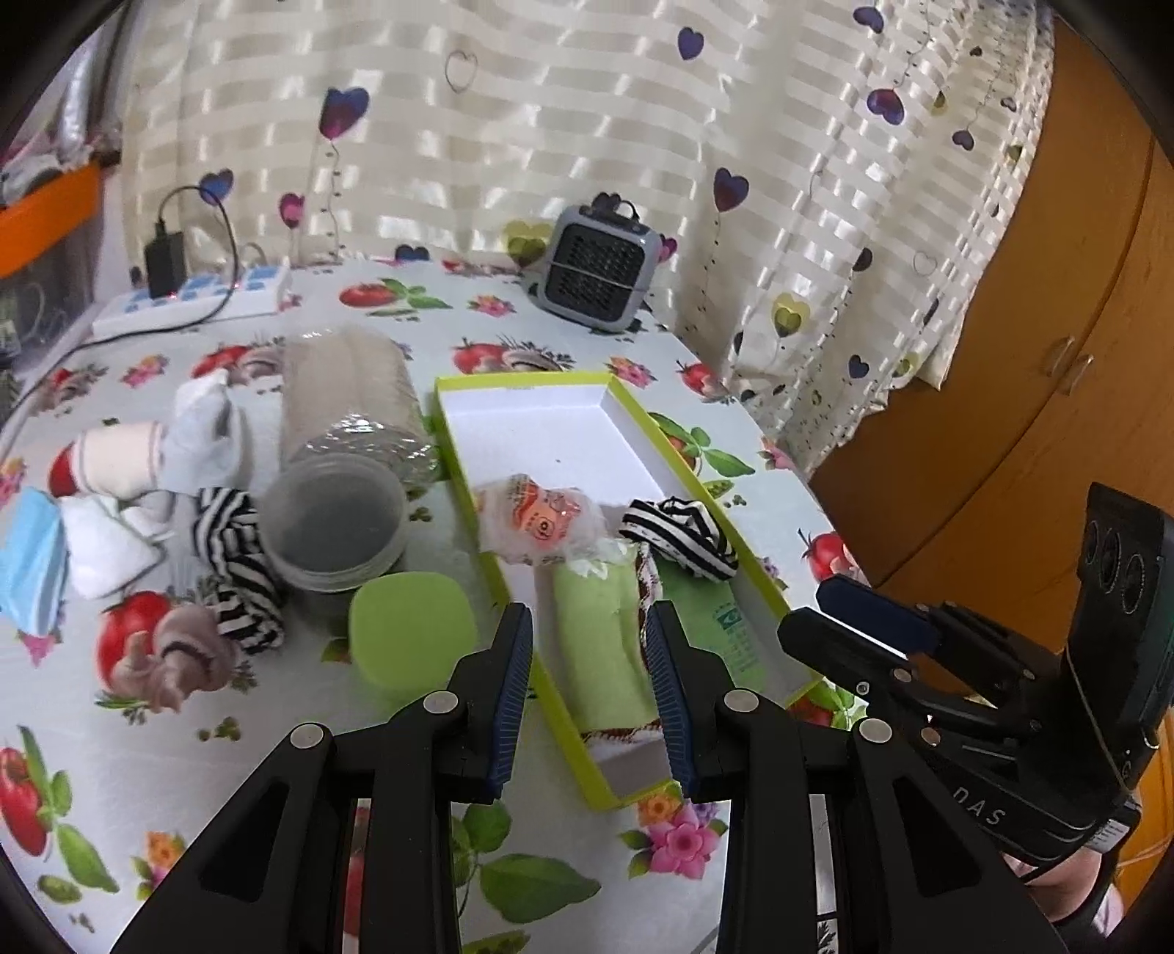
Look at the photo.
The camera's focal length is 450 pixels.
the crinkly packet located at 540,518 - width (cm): 4.2
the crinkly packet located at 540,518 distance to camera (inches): 9.1
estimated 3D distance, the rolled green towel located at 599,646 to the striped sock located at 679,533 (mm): 80
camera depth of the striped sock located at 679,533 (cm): 24.4
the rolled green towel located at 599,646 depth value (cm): 20.0
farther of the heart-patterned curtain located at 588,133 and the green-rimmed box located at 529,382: heart-patterned curtain
